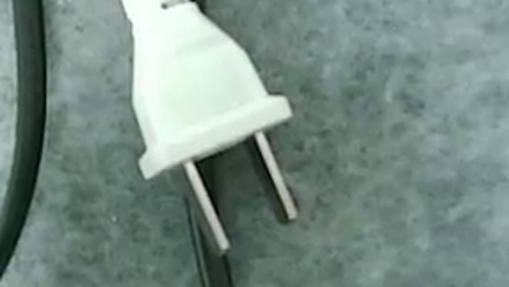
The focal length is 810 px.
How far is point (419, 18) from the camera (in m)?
0.115
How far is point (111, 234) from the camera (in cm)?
12.1
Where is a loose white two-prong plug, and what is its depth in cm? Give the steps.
Position in the image: (200, 88)
Edge pixels: (138, 122), (239, 46)
Size in the image = sqrt((239 - 138)**2 + (122 - 46)**2) = 126 px
Real size ~ 1.7 cm
Distance from the camera = focal length * real size / size in the image = 810 * 1.7 / 126 = 10.9 cm
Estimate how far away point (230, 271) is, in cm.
12.0
